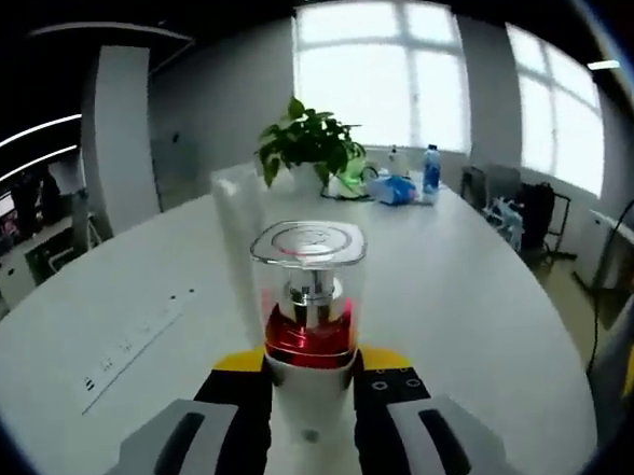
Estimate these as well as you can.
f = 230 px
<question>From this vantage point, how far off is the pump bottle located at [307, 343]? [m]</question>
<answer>0.080</answer>
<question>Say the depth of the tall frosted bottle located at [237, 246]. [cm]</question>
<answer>12.5</answer>
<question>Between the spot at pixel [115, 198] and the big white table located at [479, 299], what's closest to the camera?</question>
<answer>big white table located at [479, 299]</answer>
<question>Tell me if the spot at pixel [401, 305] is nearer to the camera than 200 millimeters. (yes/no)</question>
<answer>No</answer>
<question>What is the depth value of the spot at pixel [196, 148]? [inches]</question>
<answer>95.6</answer>
